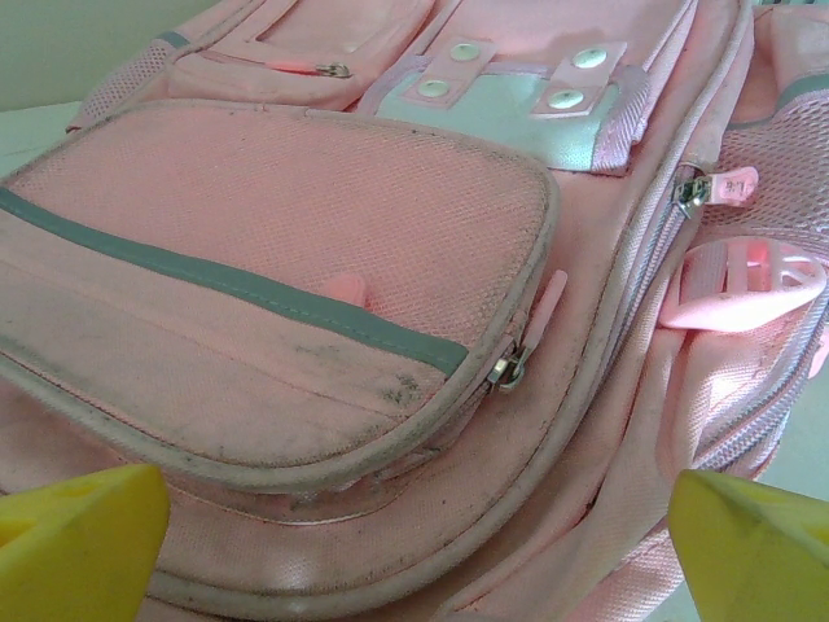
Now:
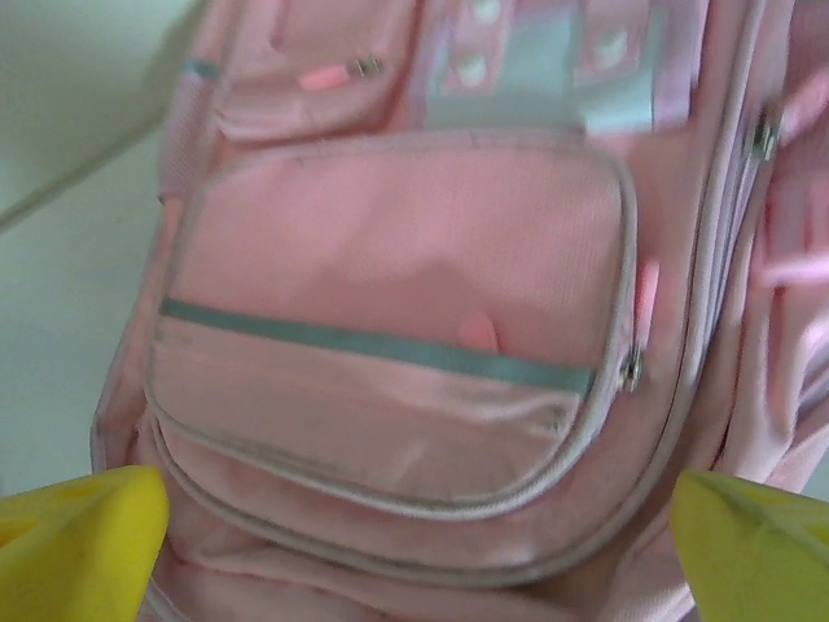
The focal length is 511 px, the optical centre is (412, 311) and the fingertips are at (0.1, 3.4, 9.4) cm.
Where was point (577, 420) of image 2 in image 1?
[429, 399]
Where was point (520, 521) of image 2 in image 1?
[307, 536]
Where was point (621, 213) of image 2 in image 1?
[541, 212]
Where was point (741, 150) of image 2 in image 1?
[670, 200]
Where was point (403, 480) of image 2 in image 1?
[168, 417]
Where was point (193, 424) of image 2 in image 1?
out of view
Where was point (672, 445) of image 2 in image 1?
[537, 479]
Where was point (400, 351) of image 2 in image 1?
[247, 289]
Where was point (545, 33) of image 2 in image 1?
[510, 82]
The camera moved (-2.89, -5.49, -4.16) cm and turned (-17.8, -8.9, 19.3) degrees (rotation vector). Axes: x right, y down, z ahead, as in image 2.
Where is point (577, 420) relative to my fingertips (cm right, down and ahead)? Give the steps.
In image 1: (429, 399)
Lens distortion: small
With the camera's turn undone = (429, 399) rotated by (17.8, 8.9, -19.3) degrees = (510, 217)
Disparity in y = 217 - 420 = -203 px
Pixels from centre = 217 - 311 = -94 px
Depth = (focal length * move down - pixels from centre * move ahead) / disparity = (511 * (-5.49) - (-94) * (-4.16)) / (-203) = (-2805.39 - 391.04) / (-203) = -3196.43 / (-203) = 15.7 cm
Right of the camera = (x - centre x) * depth / focal length = (577 - 412) * 15.7 / 511 = 5.1 cm
Down from the camera = (y - centre y) * depth / focal length = (420 - 311) * 15.7 / 511 = 3.3 cm
Offset = (right, down, depth) - fingertips = (5.1, 3.3, 15.7) - (0.1, 3.4, 9.4) = (5.0, -0.1, 6.3) cm
Between the fingers? no
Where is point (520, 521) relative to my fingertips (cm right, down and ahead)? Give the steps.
In image 1: (307, 536)
Lens distortion: small
With the camera's turn undone = (307, 536) rotated by (17.8, 8.9, -19.3) degrees = (440, 372)
Disparity in y = 372 - 521 = -149 px
Pixels from centre = 372 - 311 = 61 px
Depth = (focal length * move down - pixels from centre * move ahead) / disparity = (511 * (-5.49) - 61 * (-4.16)) / (-149) = (-2805.39 - (-253.76)) / (-149) = -2551.63 / (-149) = 17.1 cm
Right of the camera = (x - centre x) * depth / focal length = (520 - 412) * 17.1 / 511 = 3.6 cm
Down from the camera = (y - centre y) * depth / focal length = (521 - 311) * 17.1 / 511 = 7.0 cm
Offset = (right, down, depth) - fingertips = (3.6, 7.0, 17.1) - (0.1, 3.4, 9.4) = (3.5, 3.6, 7.7) cm
Between the fingers? no
